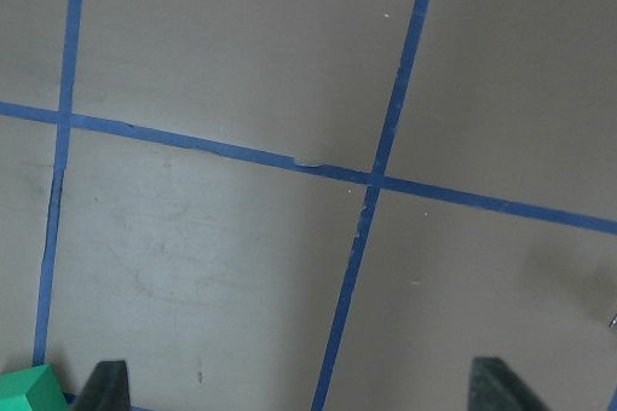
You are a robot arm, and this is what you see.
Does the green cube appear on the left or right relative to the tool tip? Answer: left
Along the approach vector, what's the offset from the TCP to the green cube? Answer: around 24.8 cm
